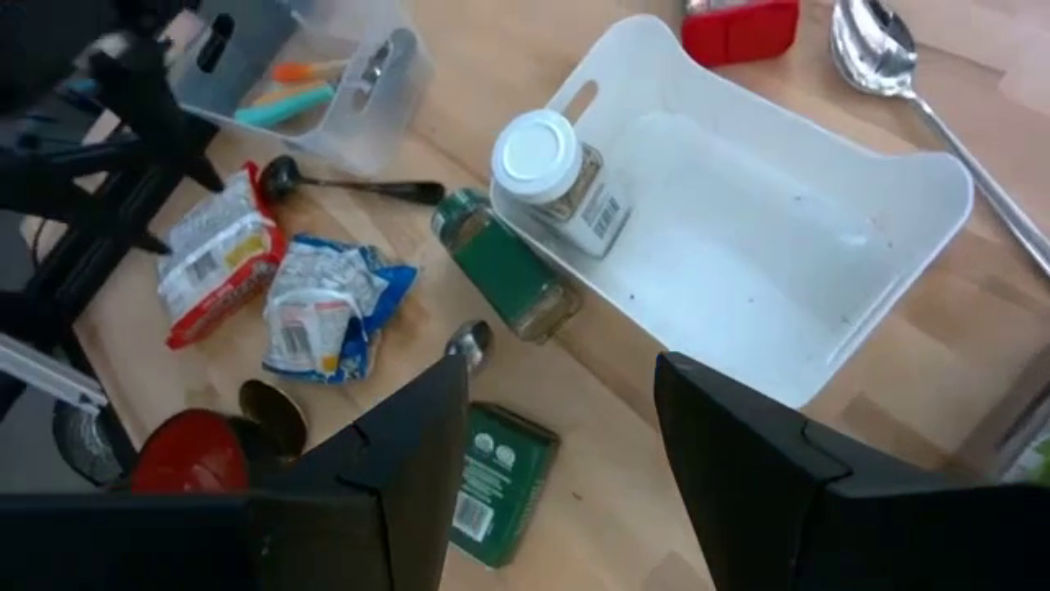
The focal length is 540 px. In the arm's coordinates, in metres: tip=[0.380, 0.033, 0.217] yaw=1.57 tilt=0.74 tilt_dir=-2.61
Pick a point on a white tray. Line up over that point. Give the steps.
White tray: at (789, 227)
Going straight down, the gripper lands at: (707, 415)
Error right in the image ≈ 0.055 m
Error up in the image ≈ 0.107 m
Image right, in the arm's axes = (cos(yaw), sin(yaw)) = (cos(1.57), sin(1.57)) = (0.001, 1.000)
Image up, in the arm's axes = (-sin(yaw), cos(yaw)) = (-1.000, 0.001)
Move = error right × image right + error up × image up = 0.055 × (0.001, 1.000) + 0.107 × (-1.000, 0.001) = (-0.107, 0.055) m
New position = tip + move = (0.380, 0.033) + (-0.107, 0.055) = (0.273, 0.088) m
Length of the move = √((-0.107)² + 0.055²) = 0.120 m
Lined up to begin with (within 0.02 m)? 0.120 ≥ 0.02, so no
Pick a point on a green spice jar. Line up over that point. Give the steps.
Green spice jar: at (527, 293)
Going straight down, the gripper lands at: (707, 415)
Error right in the image ≈ -0.091 m
Error up in the image ≈ 0.072 m
Image right, in the arm's axes = (cos(yaw), sin(yaw)) = (cos(1.57), sin(1.57)) = (0.001, 1.000)
Image up, in the arm's axes = (-sin(yaw), cos(yaw)) = (-1.000, 0.001)
Move = error right × image right + error up × image up = -0.091 × (0.001, 1.000) + 0.072 × (-1.000, 0.001) = (-0.072, -0.091) m
New position = tip + move = (0.380, 0.033) + (-0.072, -0.091) = (0.308, -0.058) m
Length of the move = √((-0.072)² + (-0.091)²) = 0.116 m
Lined up to begin with (within 0.02 m)? 0.116 ≥ 0.02, so no
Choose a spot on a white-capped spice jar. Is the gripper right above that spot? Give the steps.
White-capped spice jar: at (548, 169)
Going straight down, the gripper lands at: (707, 415)
Error right in the image ≈ -0.049 m
Error up in the image ≈ 0.112 m
Image right, in the arm's axes = (cos(yaw), sin(yaw)) = (cos(1.57), sin(1.57)) = (0.001, 1.000)
Image up, in the arm's axes = (-sin(yaw), cos(yaw)) = (-1.000, 0.001)
Move = error right × image right + error up × image up = -0.049 × (0.001, 1.000) + 0.112 × (-1.000, 0.001) = (-0.112, -0.049) m
New position = tip + move = (0.380, 0.033) + (-0.112, -0.049) = (0.268, -0.016) m
Length of the move = √((-0.112)² + (-0.049)²) = 0.122 m
Lined up (within 0.02 m)? 0.122 ≥ 0.02, so no
